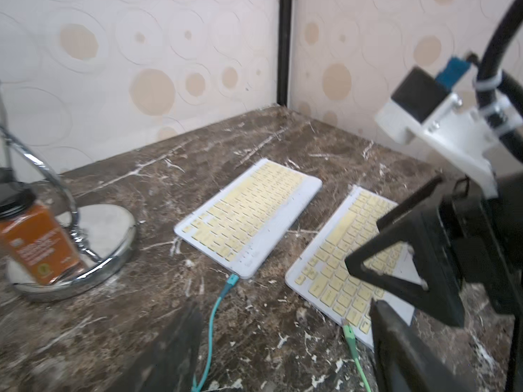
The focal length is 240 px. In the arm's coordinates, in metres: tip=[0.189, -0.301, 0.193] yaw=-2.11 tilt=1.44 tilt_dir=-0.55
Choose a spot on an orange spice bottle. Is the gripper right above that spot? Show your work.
Orange spice bottle: pixel (21, 222)
Going straight down, the gripper lands: below the image
Offset right in the image ~ -0.255 m
Offset up in the image ~ 0.121 m
Image right, in the arm's axes = (cos(yaw), sin(yaw)) = (cos(-2.11), sin(-2.11)) = (-0.513, -0.858)
Image up, in the arm's axes = (-sin(yaw), cos(yaw)) = (0.858, -0.513)
Move = offset right * image right + offset up * image up = -0.255 * (-0.513, -0.858) + 0.121 * (0.858, -0.513) = (0.235, 0.157) m
Goal = tip + move = (0.189, -0.301) + (0.235, 0.157) = (0.424, -0.144) m
Distance to move = sqrt(0.235**2 + 0.157**2) = 0.283 m
Lined up (within 0.02 m)? 0.283 >= 0.02, so no
